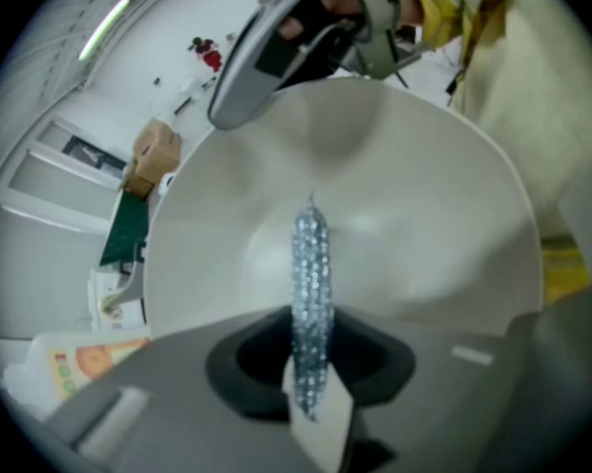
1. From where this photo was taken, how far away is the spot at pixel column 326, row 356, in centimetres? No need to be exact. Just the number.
8
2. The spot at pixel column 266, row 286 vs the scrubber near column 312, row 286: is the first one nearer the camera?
Nope
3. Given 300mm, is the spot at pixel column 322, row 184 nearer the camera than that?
Yep
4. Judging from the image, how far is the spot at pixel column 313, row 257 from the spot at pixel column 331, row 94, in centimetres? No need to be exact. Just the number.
12
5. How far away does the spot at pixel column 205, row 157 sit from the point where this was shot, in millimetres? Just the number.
128
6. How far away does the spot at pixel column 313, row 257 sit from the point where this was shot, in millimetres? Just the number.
94
